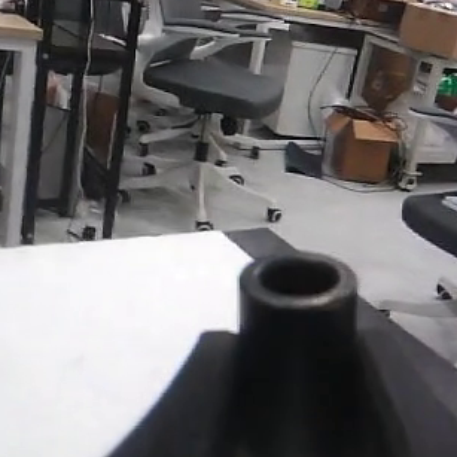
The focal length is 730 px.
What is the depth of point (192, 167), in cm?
307.2
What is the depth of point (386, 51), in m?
3.83
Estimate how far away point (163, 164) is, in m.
3.21
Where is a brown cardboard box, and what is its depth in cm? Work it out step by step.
Pixel: (433, 30)
Edge pixels: (431, 52), (442, 9)
Size in pixels = √((442 − 431)² + (52 − 9)²) = 44 px
Actual size ≈ 20.7 cm
Depth = focal length × actual size / size in pixels = 730 × 20.7 / 44 = 343.4 cm
